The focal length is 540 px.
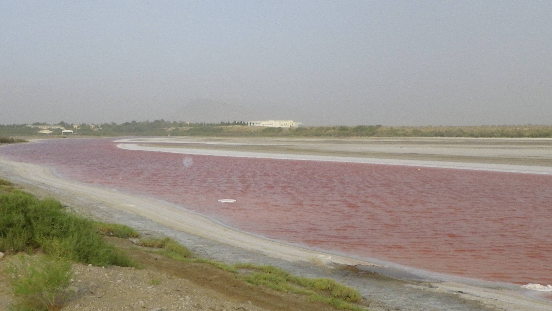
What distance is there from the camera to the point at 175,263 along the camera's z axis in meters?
10.1

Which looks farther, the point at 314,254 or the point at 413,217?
the point at 413,217

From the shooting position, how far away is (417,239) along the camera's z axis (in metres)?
14.6

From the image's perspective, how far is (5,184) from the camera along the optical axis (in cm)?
2081

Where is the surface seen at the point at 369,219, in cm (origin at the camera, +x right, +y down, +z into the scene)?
(294, 202, 1733)

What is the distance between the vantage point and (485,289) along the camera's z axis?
1017 cm

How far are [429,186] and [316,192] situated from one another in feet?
18.9

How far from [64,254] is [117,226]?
17.3 ft

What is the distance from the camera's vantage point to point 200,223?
15581 millimetres

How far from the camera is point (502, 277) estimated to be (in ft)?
36.6

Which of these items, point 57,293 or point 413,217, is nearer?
point 57,293

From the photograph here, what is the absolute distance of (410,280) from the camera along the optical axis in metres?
10.5

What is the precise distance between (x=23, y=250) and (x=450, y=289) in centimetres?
752

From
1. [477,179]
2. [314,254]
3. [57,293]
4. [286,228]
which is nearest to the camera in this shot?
[57,293]

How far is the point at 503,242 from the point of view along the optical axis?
568 inches

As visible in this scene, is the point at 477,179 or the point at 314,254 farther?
the point at 477,179

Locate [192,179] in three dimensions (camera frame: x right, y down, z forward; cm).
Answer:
(-444, 129, 2818)

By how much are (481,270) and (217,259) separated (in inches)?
219

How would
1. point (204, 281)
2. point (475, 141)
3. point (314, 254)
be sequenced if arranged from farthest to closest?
point (475, 141)
point (314, 254)
point (204, 281)

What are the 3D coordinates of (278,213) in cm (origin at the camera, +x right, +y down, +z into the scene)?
(6, 195, 1814)

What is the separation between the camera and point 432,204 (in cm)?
2042

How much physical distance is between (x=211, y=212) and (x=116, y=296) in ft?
36.1

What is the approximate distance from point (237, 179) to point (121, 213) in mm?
12128
